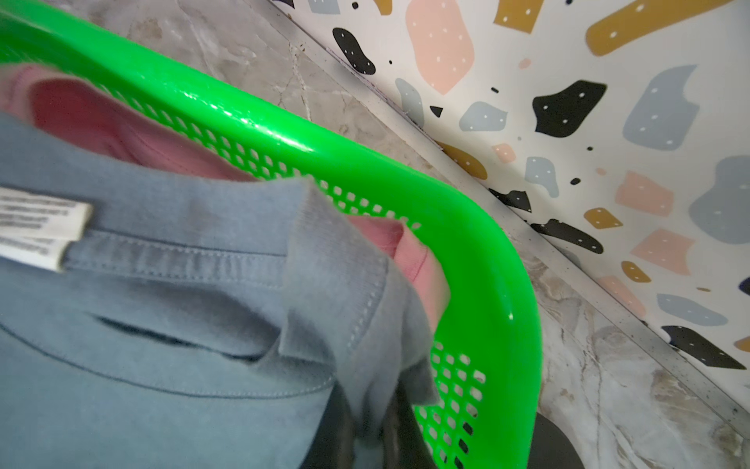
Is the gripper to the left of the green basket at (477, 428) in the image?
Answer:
Yes.
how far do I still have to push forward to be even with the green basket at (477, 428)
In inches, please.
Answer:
0.3 in in the pointing direction.
